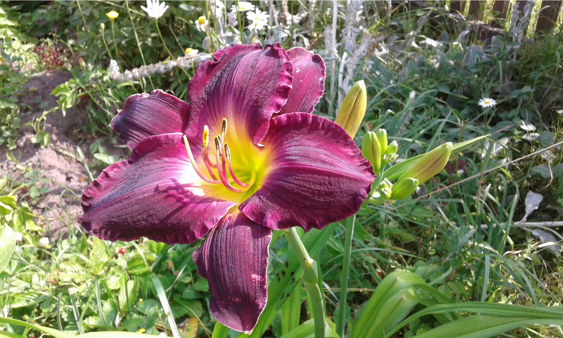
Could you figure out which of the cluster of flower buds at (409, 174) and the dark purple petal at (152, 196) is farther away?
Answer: It would be the cluster of flower buds.
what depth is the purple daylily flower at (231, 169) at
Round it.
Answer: Close to 27 centimeters.
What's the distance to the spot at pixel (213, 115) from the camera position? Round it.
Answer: Somewhere near 31 centimeters.
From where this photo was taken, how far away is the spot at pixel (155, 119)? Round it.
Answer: 30 centimeters.
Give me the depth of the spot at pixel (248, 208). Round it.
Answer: I'd estimate 26 centimeters.
